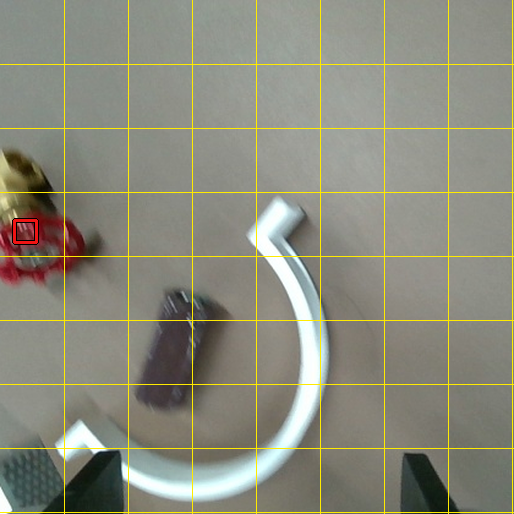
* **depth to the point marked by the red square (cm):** 24.5
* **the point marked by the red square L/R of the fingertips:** left
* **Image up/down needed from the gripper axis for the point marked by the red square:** up
